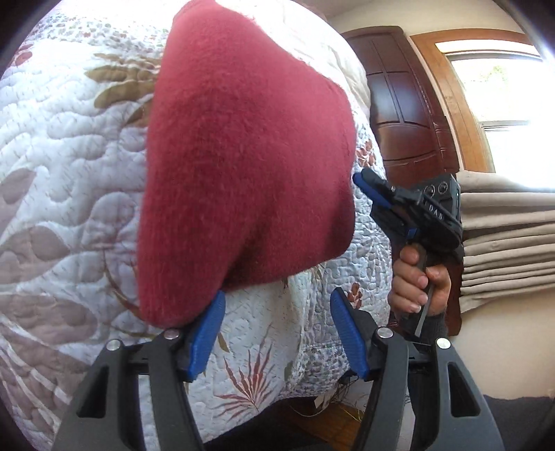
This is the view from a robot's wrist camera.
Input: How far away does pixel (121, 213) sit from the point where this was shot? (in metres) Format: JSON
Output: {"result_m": 0.092}
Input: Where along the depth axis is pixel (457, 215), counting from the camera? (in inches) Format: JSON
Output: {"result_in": 7.9}
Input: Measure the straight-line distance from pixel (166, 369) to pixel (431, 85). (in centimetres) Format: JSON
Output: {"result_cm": 130.0}
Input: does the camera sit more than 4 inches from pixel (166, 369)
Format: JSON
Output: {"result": false}
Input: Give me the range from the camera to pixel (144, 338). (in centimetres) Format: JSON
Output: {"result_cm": 9.9}
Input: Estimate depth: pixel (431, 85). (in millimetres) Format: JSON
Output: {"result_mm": 668}
